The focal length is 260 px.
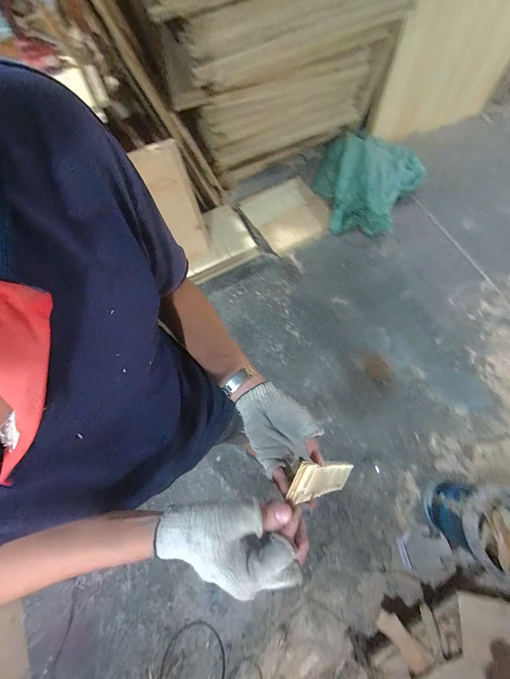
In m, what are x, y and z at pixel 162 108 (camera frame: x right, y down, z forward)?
(-0.417, -1.040, 1.164)

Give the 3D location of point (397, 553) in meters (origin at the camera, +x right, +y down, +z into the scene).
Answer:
(0.604, 0.911, 1.099)

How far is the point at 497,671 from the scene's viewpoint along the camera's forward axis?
2.454 ft

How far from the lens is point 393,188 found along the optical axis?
1400 mm

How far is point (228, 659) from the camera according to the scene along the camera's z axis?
39.30 inches

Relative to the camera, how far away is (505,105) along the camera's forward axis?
1468mm

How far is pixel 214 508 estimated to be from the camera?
0.877 feet

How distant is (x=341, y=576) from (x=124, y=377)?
4.473 ft

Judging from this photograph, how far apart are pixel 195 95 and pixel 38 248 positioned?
5.288 feet

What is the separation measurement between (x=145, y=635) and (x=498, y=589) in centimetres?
132.5

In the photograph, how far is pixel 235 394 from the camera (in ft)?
1.227

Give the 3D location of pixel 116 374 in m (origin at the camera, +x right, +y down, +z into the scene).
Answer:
(-0.122, 0.031, 0.230)

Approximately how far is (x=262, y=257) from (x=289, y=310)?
0.368m

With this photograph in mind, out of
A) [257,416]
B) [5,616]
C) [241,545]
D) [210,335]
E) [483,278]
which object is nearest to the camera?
[241,545]

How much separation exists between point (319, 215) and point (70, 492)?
171.4cm

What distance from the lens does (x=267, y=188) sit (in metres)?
1.713

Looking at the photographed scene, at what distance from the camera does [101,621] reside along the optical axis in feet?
3.335

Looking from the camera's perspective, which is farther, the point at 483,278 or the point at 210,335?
the point at 483,278

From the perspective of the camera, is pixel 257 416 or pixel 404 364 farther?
pixel 404 364

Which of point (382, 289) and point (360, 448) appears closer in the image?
point (360, 448)

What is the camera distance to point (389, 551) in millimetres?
1105

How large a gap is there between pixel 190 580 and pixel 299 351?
1.107 metres

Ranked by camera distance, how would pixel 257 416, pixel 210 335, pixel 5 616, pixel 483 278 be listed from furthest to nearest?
pixel 483 278
pixel 5 616
pixel 210 335
pixel 257 416
